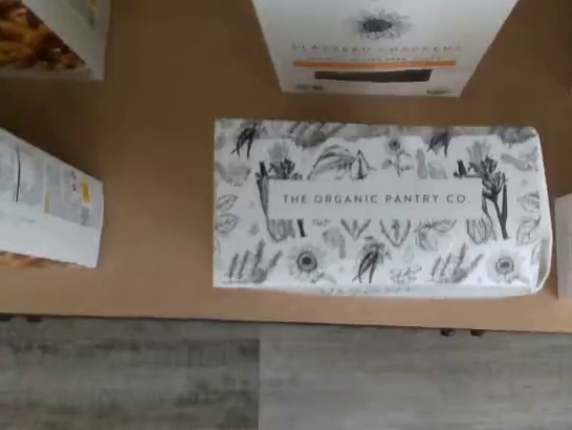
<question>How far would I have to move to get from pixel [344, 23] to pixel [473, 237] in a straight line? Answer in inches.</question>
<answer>5.3</answer>
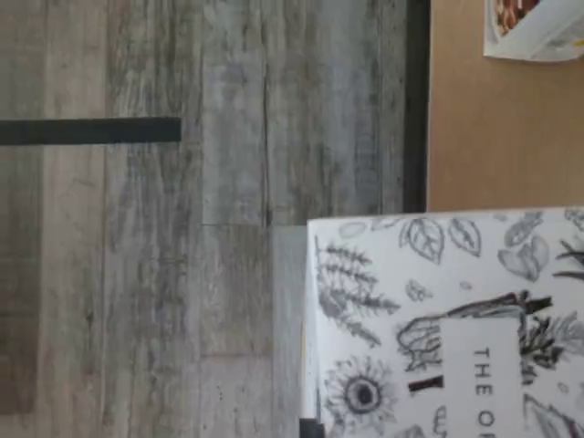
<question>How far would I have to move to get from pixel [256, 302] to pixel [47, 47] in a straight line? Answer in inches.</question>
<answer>9.7</answer>
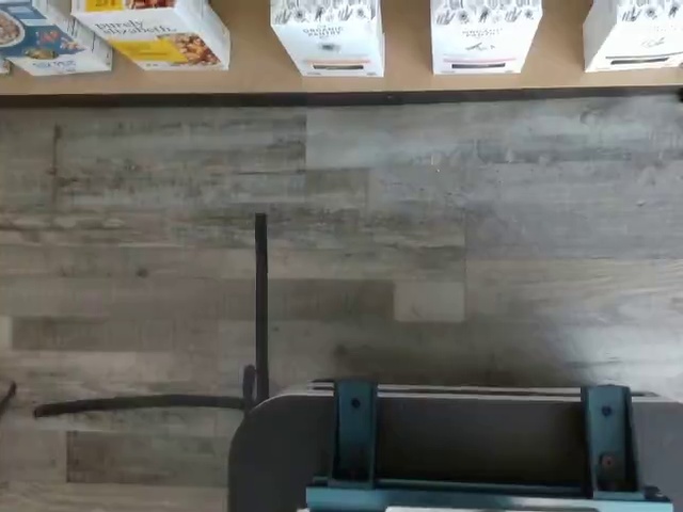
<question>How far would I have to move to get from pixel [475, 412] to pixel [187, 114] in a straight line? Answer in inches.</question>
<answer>26.7</answer>
